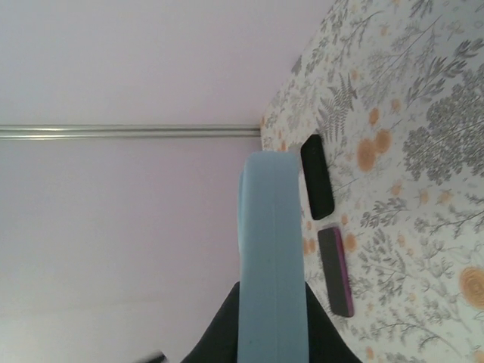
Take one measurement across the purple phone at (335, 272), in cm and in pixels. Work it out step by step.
Actual span ≈ 14.6 cm
Edge pixels: (327, 227), (343, 315)
Span in pixels = sqrt((343 - 327)^2 + (315 - 227)^2) = 89 px
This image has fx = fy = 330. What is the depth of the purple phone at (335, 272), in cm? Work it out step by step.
Distance from the camera = focal length * actual span / span in pixels = 330 * 14.6 / 89 = 54.1 cm
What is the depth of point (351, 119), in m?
0.50
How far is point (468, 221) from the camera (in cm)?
31.1
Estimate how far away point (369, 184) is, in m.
0.46
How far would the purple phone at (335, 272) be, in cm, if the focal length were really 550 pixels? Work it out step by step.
Distance from the camera = focal length * actual span / span in pixels = 550 * 14.6 / 89 = 90.2 cm
